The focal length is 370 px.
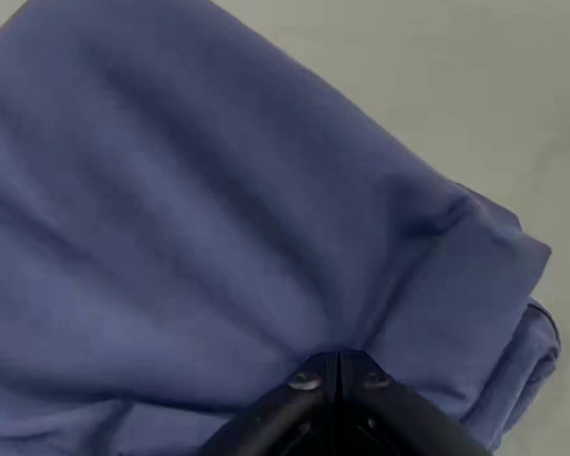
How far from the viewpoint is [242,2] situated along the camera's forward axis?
7.04 inches

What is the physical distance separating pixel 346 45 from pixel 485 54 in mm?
74

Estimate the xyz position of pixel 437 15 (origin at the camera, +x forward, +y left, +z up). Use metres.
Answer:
(0.171, -0.081, 0.117)

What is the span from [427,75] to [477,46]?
44 mm

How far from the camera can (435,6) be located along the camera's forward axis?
0.571ft

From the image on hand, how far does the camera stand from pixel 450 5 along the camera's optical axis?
17.5cm

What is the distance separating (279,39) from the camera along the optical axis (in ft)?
0.53

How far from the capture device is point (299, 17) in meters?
0.17

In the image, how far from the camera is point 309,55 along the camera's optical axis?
0.513 feet

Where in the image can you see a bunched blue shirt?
(148, 233)

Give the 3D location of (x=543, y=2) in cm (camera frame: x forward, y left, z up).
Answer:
(18.4, -17.6, 15.7)

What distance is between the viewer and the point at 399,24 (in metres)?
0.17

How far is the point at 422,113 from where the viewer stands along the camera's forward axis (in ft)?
0.47

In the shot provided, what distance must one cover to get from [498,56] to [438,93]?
0.05 m
